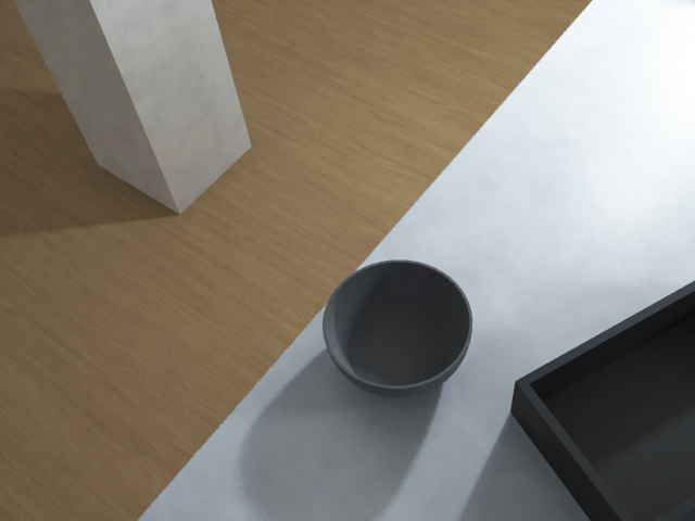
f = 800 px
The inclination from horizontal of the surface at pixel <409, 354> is 0 degrees.
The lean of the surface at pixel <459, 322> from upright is 21 degrees.
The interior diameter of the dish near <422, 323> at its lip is 4.8 in.
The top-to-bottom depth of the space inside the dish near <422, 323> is 1.7 in.
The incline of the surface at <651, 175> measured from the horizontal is 0 degrees.
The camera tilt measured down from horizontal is 54 degrees.
